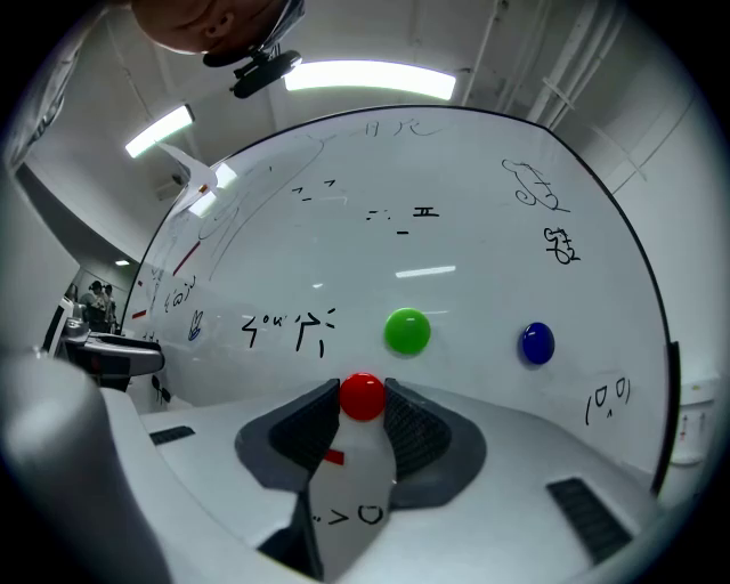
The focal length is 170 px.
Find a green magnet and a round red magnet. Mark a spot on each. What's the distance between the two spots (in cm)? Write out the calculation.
Green magnet: pixel (407, 331), depth ≈ 10.6 cm
Round red magnet: pixel (364, 396), depth ≈ 10.4 cm
Gap across the image ≈ 5.2 cm
Depth gap = 10.6 − 10.4 = 0.2 cm
Straight-line distance = √(gap across the image² + depth gap²) = √(5.2² + 0.2²) = 5.2 cm
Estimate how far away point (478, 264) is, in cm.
12.0
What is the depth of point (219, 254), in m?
0.18
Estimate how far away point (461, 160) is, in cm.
17.0
